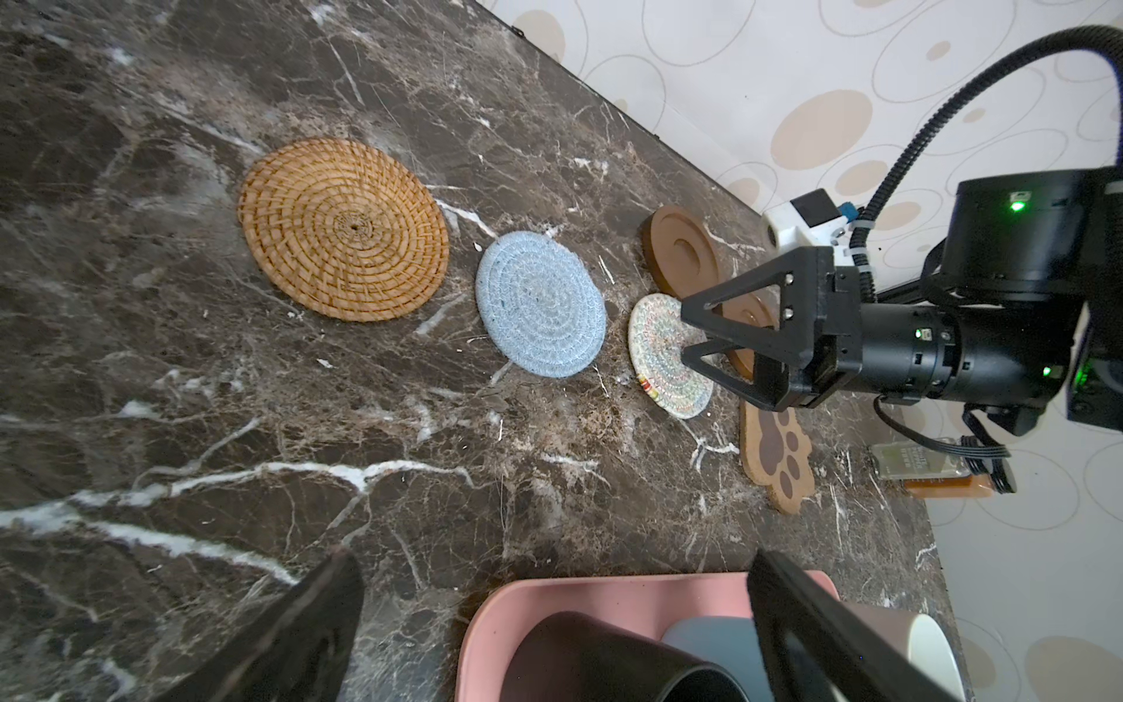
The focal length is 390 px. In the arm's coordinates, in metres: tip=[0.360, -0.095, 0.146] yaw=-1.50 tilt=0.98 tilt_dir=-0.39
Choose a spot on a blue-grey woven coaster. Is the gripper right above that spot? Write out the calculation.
Blue-grey woven coaster: at (540, 300)
Spot straight below the gripper: (404, 548)
Error right in the picture ~ 0.073 m
Error up in the picture ~ 0.148 m
Picture right, in the arm's axes = (cos(yaw), sin(yaw)) = (cos(-1.50), sin(-1.50)) = (0.071, -0.997)
Picture up, in the arm's axes = (-sin(yaw), cos(yaw)) = (0.997, 0.071)
Move = error right * picture right + error up * picture up = 0.073 * (0.071, -0.997) + 0.148 * (0.997, 0.071) = (0.153, -0.062) m
New position = tip + move = (0.360, -0.095) + (0.153, -0.062) = (0.513, -0.157) m
Length of the move = sqrt(0.153**2 + (-0.062)**2) = 0.165 m
Lined up (within 0.02 m)? 0.165 >= 0.02, so no
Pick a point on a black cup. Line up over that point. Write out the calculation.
Black cup: at (579, 659)
Spot straight below the gripper: (404, 548)
Error right in the picture ~ 0.073 m
Error up in the picture ~ -0.045 m
Picture right, in the arm's axes = (cos(yaw), sin(yaw)) = (cos(-1.50), sin(-1.50)) = (0.071, -0.997)
Picture up, in the arm's axes = (-sin(yaw), cos(yaw)) = (0.997, 0.071)
Move = error right * picture right + error up * picture up = 0.073 * (0.071, -0.997) + (-0.045) * (0.997, 0.071) = (-0.040, -0.076) m
New position = tip + move = (0.360, -0.095) + (-0.040, -0.076) = (0.320, -0.171) m
Length of the move = sqrt((-0.040)**2 + (-0.076)**2) = 0.086 m
Lined up before the move (within 0.02 m)? 0.086 >= 0.02, so no
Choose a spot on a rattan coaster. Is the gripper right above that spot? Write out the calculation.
Rattan coaster: at (341, 217)
Spot straight below the gripper: (404, 548)
Error right in the picture ~ -0.057 m
Error up in the picture ~ 0.160 m
Picture right, in the arm's axes = (cos(yaw), sin(yaw)) = (cos(-1.50), sin(-1.50)) = (0.071, -0.997)
Picture up, in the arm's axes = (-sin(yaw), cos(yaw)) = (0.997, 0.071)
Move = error right * picture right + error up * picture up = -0.057 * (0.071, -0.997) + 0.160 * (0.997, 0.071) = (0.155, 0.068) m
New position = tip + move = (0.360, -0.095) + (0.155, 0.068) = (0.515, -0.027) m
Length of the move = sqrt(0.155**2 + 0.068**2) = 0.169 m
Lined up (within 0.02 m)? 0.169 >= 0.02, so no
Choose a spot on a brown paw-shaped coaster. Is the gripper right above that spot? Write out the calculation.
Brown paw-shaped coaster: at (774, 440)
Spot straight below the gripper: (404, 548)
Error right in the picture ~ 0.355 m
Error up in the picture ~ 0.079 m
Picture right, in the arm's axes = (cos(yaw), sin(yaw)) = (cos(-1.50), sin(-1.50)) = (0.071, -0.997)
Picture up, in the arm's axes = (-sin(yaw), cos(yaw)) = (0.997, 0.071)
Move = error right * picture right + error up * picture up = 0.355 * (0.071, -0.997) + 0.079 * (0.997, 0.071) = (0.104, -0.348) m
New position = tip + move = (0.360, -0.095) + (0.104, -0.348) = (0.464, -0.443) m
Length of the move = sqrt(0.104**2 + (-0.348)**2) = 0.363 m
Lined up (within 0.02 m)? 0.363 >= 0.02, so no
